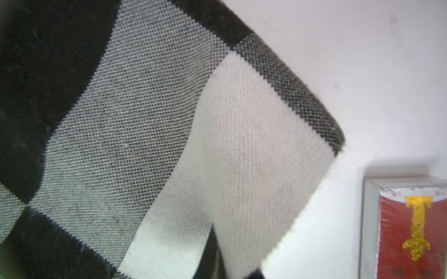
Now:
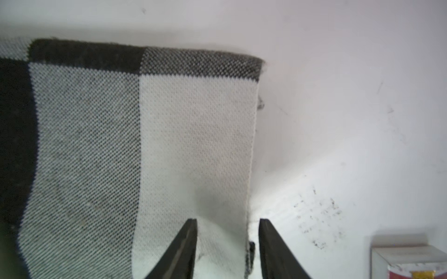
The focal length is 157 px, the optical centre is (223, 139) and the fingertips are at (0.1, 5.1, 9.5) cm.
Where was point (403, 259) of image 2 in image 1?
[398, 184]
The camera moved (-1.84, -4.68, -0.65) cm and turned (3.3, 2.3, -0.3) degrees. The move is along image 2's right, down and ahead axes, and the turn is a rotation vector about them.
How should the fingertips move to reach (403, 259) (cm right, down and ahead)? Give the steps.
Match in image 1: (398, 184)
Lens distortion: small
Without the rotation = (398, 184) rotated by (-3.3, -2.3, 0.3) degrees = (387, 193)
Disparity in y = 193 − 259 = -66 px
Pixels from centre = 193 − 139 = 54 px
Depth = (focal length × move down − pixels from centre × move ahead) ÷ disparity = (157 × (-4.68) − 54 × (-0.65)) ÷ (-66) = (-734.76 − (-35.1)) ÷ (-66) = -699.66 ÷ (-66) = 10.6 cm
Right of the camera ≈ 12.2 cm
Down from the camera ≈ 7.6 cm
Offset = (right, down, depth) − fingertips = (12.2, 7.6, 10.6) − (0.1, 5.1, 9.5) = (12.1, 2.5, 1.1) cm
If I closed now, would that point be between the fingertips? no
